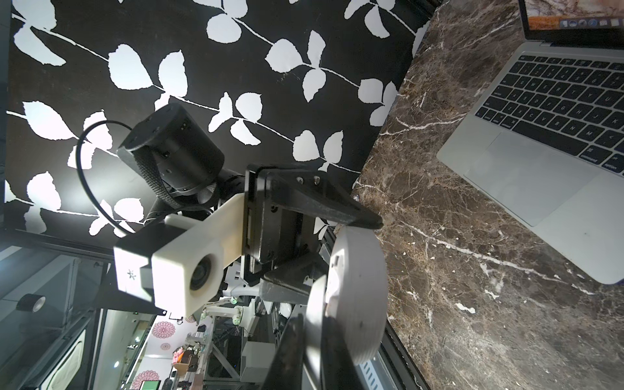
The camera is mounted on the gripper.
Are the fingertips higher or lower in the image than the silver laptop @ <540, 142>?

lower

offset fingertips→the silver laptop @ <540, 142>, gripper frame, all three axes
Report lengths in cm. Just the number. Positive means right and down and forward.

[32.6, -1.9, 25.1]

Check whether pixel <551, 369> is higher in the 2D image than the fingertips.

no

